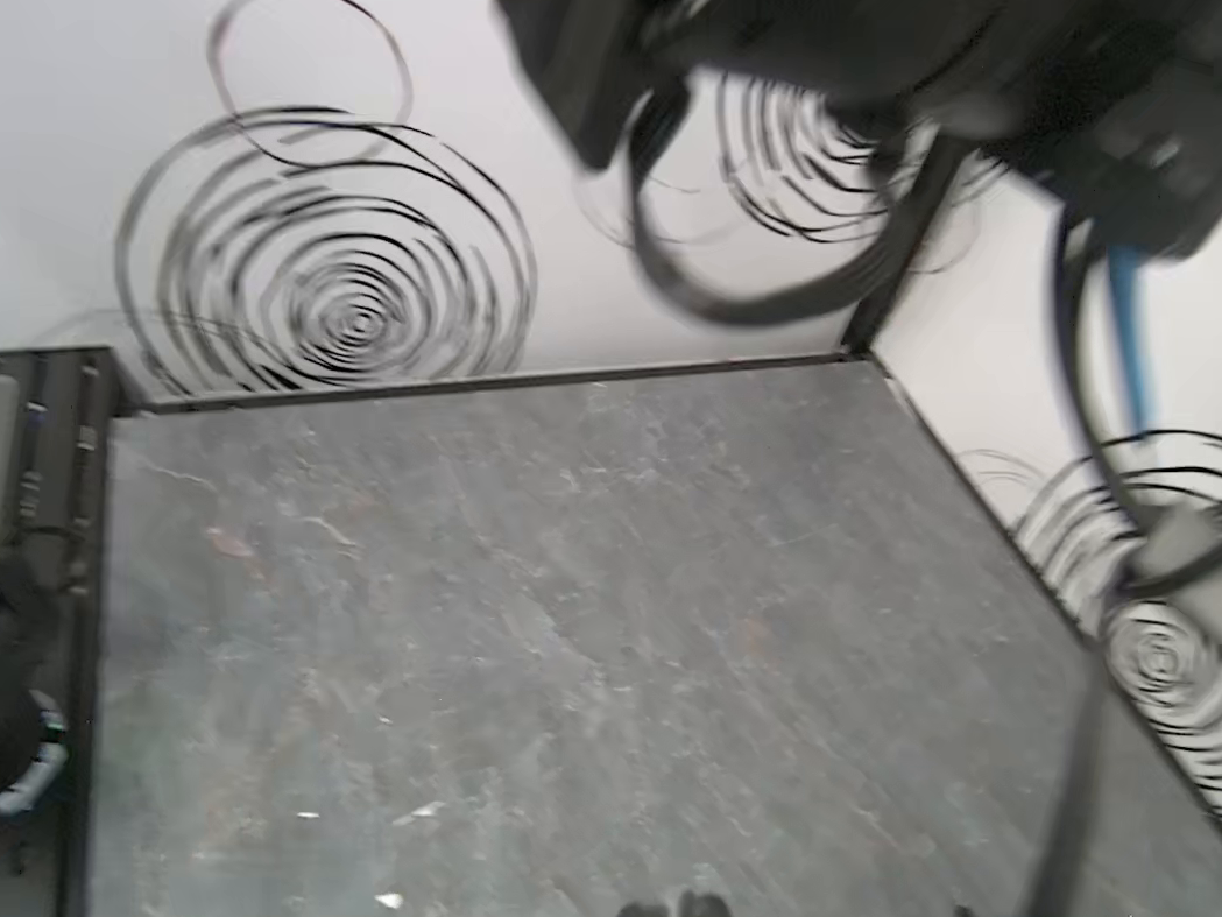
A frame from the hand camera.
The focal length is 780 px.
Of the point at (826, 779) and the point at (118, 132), the point at (826, 779) is lower.
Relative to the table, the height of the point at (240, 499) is 0.0 in.
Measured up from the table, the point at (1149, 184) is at 16.6 in.
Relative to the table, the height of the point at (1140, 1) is 17.5 in.
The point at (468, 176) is 5.7 in above the table.
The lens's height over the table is 18.5 in.
